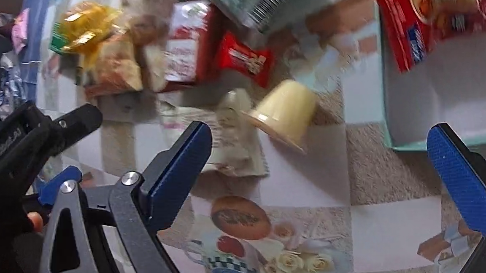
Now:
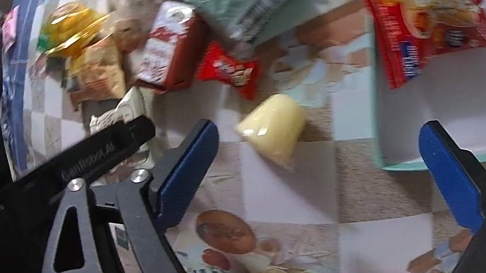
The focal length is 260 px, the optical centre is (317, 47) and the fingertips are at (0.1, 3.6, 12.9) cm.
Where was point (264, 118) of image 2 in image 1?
[276, 104]
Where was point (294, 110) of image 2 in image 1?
[305, 96]
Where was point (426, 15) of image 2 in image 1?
[431, 2]
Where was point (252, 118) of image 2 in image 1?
[266, 104]
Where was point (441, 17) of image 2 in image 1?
[445, 4]
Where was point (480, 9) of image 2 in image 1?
out of view
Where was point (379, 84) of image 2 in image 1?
[386, 69]
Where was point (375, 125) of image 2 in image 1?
[384, 109]
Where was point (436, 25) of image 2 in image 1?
[441, 11]
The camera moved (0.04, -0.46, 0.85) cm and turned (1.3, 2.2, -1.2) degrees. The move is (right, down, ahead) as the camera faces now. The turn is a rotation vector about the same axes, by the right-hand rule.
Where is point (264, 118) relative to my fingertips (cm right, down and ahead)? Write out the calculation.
In image 1: (276, 104)
Lens distortion: small
Without the rotation = (276, 104) rotated by (-1.3, -2.2, 1.2) degrees = (264, 110)
Parallax in y = 110 - 118 = -8 px, too small to triangulate
Depth ≈ 14.5 cm
Right of the camera ≈ -3.1 cm
Down from the camera ≈ 4.2 cm
Offset = (right, down, depth) - fingertips = (-3.1, 4.2, 14.5) - (0.1, 3.6, 12.9) = (-3.2, 0.6, 1.6) cm
Between the fingers? maybe
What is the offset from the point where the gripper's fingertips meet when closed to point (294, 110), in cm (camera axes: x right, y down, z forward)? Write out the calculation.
In image 1: (305, 96)
Lens distortion: small
Without the rotation = (305, 96) rotated by (-1.3, -2.2, 1.2) degrees = (294, 102)
Parallax in y = 102 - 110 = -8 px, too small to triangulate
Depth ≈ 15.5 cm
Right of the camera = (x - centre x) * depth / focal length = (294 - 317) * 15.5 / 260 = -1.4 cm
Down from the camera = (y - centre y) * depth / focal length = (110 - 47) * 15.5 / 260 = 3.8 cm
Offset = (right, down, depth) - fingertips = (-1.4, 3.8, 15.5) - (0.1, 3.6, 12.9) = (-1.5, 0.2, 2.6) cm
Between the fingers? no
